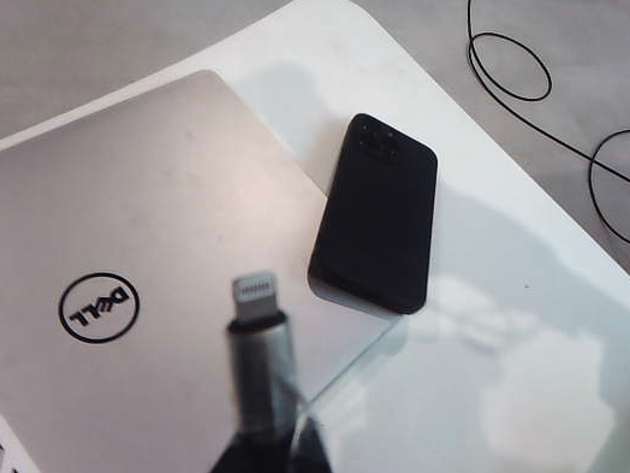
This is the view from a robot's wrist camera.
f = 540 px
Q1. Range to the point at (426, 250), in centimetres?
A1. approximately 38.3cm

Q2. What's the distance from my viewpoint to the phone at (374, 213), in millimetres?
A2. approximately 380mm

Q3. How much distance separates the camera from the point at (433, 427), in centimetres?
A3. approximately 34.6cm

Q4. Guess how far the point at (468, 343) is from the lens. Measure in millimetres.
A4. approximately 382mm

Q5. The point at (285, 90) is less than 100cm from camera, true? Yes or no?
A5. yes

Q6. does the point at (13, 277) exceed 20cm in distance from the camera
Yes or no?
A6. yes

